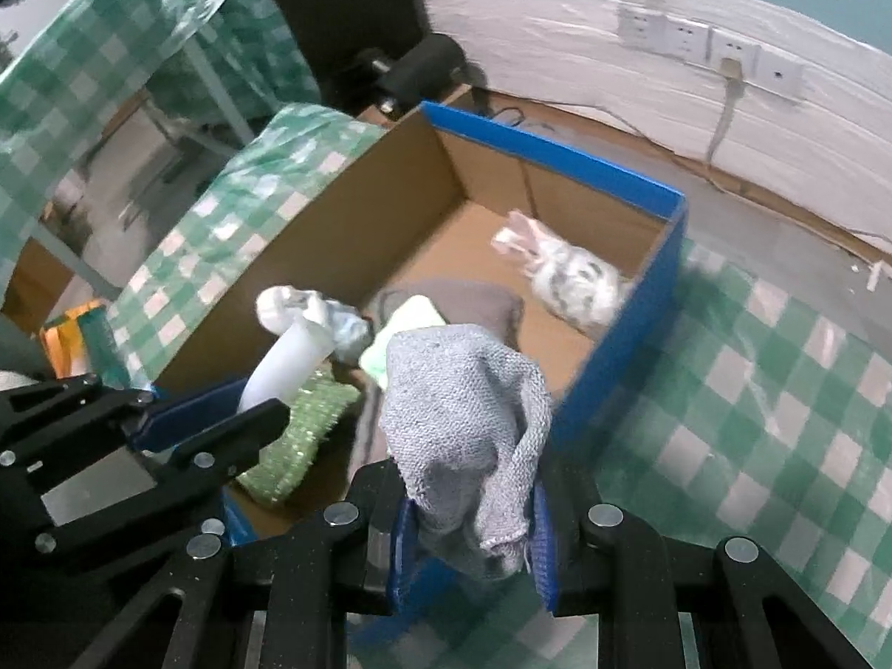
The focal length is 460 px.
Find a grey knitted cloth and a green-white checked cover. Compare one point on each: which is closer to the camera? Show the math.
Grey knitted cloth: pixel (464, 415), depth: about 9.5 cm
Green-white checked cover: pixel (227, 11), depth: about 46.8 cm
Compare the depths: 9.5 < 46.8
Closer: grey knitted cloth
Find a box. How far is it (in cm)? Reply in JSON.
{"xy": [419, 204], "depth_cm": 39.3}
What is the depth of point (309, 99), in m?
0.638
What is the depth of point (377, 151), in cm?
33.4
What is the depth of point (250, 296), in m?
0.307
